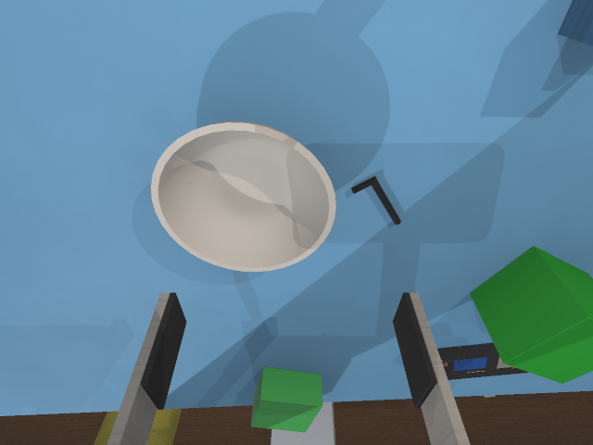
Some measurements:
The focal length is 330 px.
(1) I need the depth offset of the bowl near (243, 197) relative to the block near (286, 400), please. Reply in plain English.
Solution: Just about -0.100 m.
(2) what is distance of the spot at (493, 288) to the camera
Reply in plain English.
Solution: I'd estimate 0.204 m.
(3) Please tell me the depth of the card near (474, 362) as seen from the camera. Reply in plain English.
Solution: It's about 0.273 m away.
